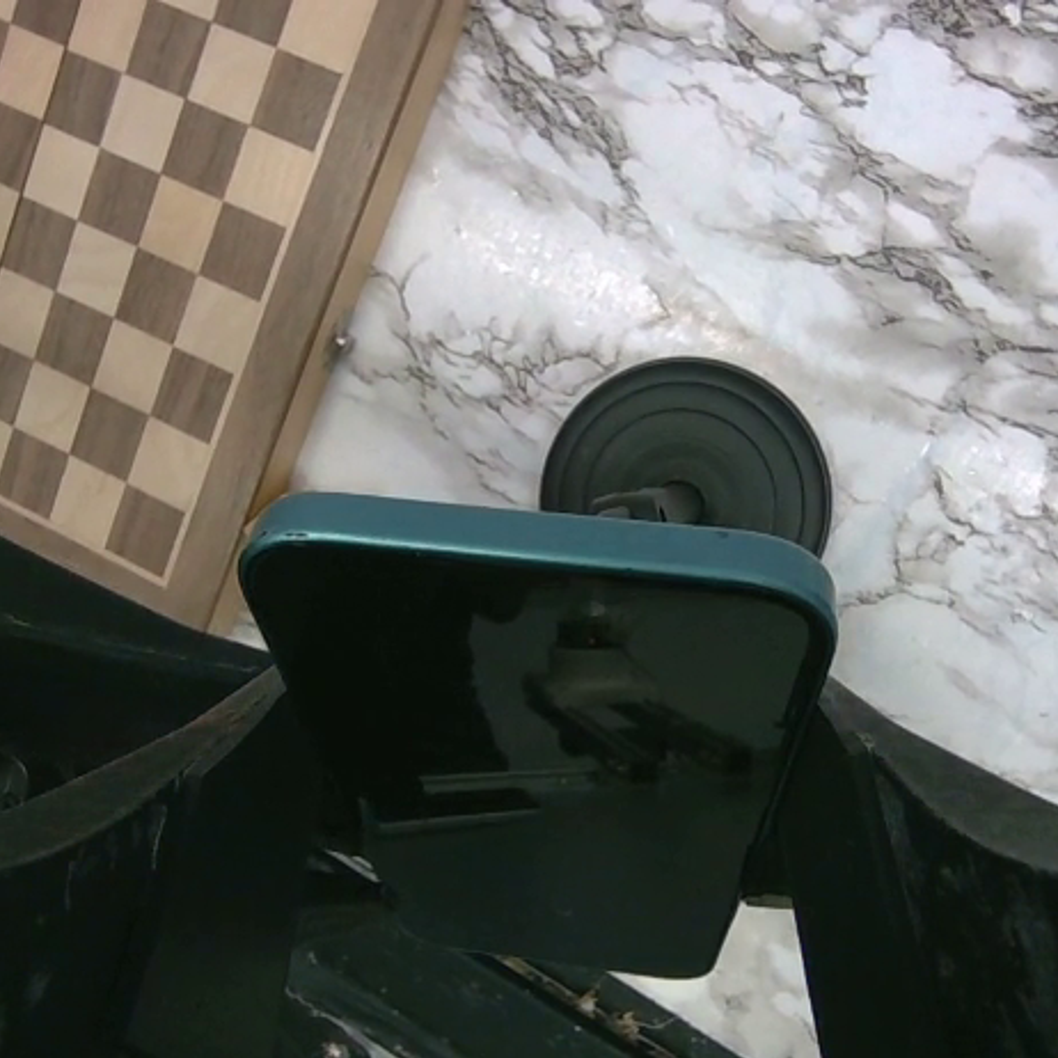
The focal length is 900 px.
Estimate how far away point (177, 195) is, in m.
0.36
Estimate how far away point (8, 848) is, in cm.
7.5
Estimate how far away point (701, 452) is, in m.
0.34
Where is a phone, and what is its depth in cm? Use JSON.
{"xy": [553, 708], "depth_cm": 12.2}
